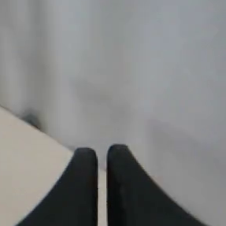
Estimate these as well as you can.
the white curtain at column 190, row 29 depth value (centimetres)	38.3
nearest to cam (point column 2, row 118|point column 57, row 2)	point column 57, row 2
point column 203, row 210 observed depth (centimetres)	50.2
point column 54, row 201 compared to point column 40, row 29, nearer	point column 54, row 201
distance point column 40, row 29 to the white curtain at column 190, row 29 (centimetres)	19.0
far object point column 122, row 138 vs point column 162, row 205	point column 122, row 138
